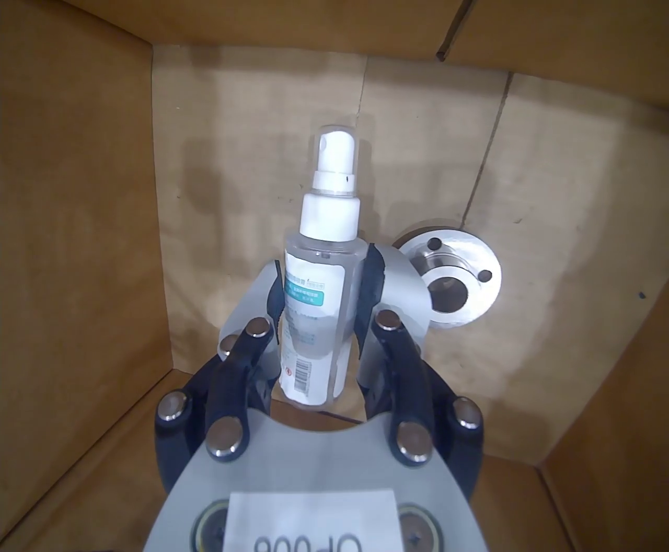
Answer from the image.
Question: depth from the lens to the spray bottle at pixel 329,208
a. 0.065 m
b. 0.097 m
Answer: b

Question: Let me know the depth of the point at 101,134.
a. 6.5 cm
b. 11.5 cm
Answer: b

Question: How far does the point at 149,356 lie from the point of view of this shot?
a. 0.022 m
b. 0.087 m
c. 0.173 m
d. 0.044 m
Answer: c

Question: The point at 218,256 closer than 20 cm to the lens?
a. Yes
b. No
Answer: a

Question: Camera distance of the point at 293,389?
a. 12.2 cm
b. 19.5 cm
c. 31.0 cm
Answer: a

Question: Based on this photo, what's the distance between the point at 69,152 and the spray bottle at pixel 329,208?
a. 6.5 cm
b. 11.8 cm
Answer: b

